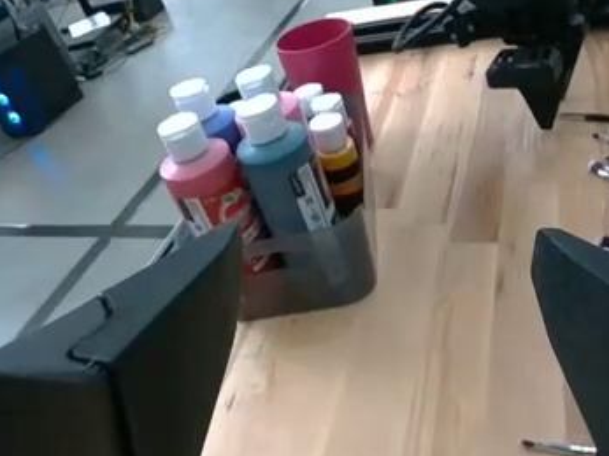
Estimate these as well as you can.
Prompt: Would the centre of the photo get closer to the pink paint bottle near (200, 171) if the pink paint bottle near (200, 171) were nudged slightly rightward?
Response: yes

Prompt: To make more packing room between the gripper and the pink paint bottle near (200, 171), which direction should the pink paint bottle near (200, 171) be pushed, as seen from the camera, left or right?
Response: left

